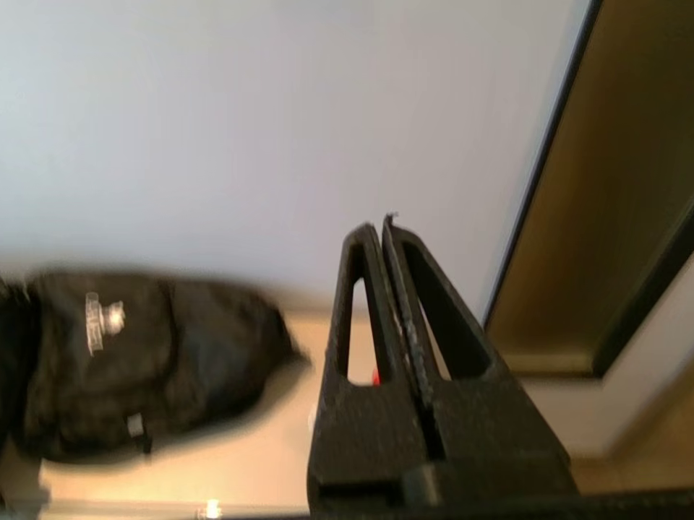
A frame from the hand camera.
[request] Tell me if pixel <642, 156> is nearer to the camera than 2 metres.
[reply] yes
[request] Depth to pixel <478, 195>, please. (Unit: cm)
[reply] 73.1 centimetres
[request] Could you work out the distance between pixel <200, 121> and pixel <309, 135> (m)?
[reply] 0.151 metres
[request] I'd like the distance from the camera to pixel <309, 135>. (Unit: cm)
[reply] 65.1 centimetres
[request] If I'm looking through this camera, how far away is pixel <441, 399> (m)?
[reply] 0.082 metres
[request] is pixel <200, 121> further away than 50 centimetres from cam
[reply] yes
